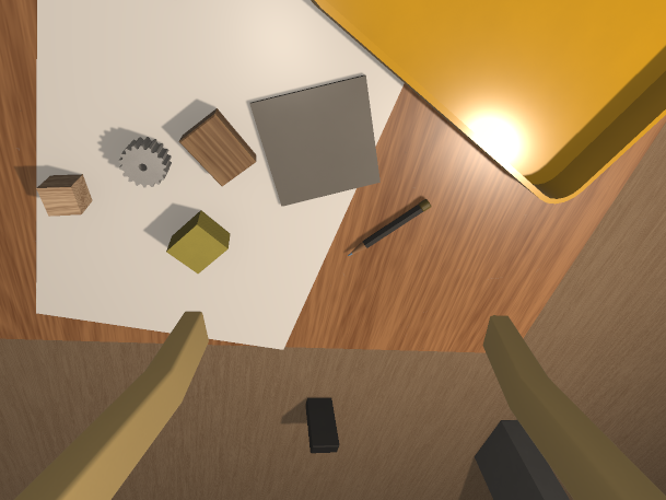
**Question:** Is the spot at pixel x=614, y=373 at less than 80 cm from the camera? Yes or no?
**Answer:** No

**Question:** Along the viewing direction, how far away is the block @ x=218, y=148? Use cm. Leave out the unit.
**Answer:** 30.5

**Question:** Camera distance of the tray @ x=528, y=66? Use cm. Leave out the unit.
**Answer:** 32.1

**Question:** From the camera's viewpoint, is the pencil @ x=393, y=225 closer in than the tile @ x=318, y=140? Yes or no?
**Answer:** No

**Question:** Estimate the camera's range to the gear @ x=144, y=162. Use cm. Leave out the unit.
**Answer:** 30.0

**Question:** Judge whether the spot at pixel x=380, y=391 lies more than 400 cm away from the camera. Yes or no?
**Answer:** No

